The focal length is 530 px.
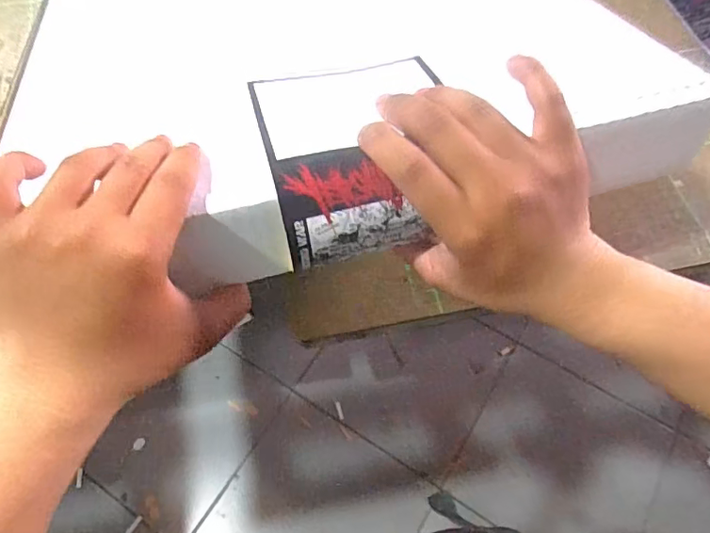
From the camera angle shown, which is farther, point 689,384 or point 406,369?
point 406,369

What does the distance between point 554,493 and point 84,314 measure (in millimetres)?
1223

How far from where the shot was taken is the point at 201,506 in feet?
3.858

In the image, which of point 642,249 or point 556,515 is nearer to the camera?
point 642,249

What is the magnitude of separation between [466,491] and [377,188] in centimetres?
114.7

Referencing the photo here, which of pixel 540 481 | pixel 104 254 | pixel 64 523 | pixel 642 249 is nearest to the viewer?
pixel 104 254

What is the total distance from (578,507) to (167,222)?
4.060 feet

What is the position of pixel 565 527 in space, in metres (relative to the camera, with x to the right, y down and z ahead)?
(0.463, 0.574, 1.155)

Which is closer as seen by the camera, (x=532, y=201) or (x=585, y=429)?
(x=532, y=201)

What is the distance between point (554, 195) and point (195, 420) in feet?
3.796

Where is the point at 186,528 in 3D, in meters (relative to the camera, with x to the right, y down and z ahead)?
(-0.370, 0.577, 1.157)

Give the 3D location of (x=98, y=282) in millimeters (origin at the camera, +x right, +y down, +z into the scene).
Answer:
(-93, 6, 191)

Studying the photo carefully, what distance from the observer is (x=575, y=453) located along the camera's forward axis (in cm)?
116.8

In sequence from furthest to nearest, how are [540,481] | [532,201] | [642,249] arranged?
[540,481]
[642,249]
[532,201]

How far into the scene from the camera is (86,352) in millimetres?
196

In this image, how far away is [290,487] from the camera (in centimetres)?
121.1

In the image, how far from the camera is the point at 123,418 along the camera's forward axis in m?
1.176

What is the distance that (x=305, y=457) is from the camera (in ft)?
4.041

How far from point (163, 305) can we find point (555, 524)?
1.222m

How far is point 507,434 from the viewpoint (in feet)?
3.995

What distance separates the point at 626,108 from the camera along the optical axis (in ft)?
0.822

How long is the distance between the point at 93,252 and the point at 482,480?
120.1 centimetres

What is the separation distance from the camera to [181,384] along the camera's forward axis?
1.222m
